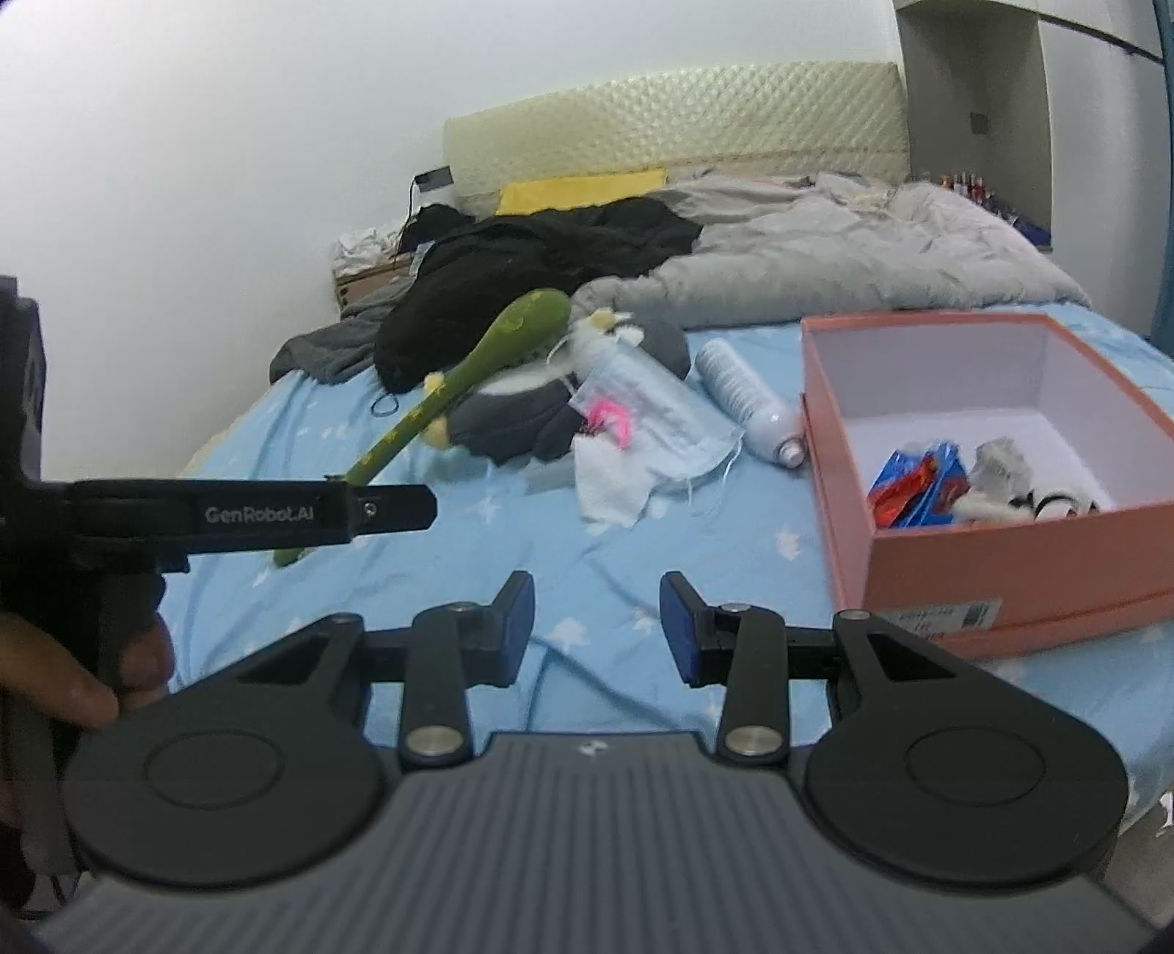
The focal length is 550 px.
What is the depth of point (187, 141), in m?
1.13
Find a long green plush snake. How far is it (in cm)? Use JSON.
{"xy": [532, 323], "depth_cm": 58.4}
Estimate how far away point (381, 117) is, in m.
1.91
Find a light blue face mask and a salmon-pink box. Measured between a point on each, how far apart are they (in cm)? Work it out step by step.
Light blue face mask: pixel (682, 435), depth ≈ 55.1 cm
Salmon-pink box: pixel (894, 379), depth ≈ 52.1 cm
Offset in the image plane ≈ 24.2 cm
Depth offset = 55.1 - 52.1 = 3.0 cm
Straight-line distance = sqrt(offset in the image plane^2 + depth offset^2) = sqrt(24.2^2 + 3.0^2) = 24.4 cm
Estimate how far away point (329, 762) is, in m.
0.05
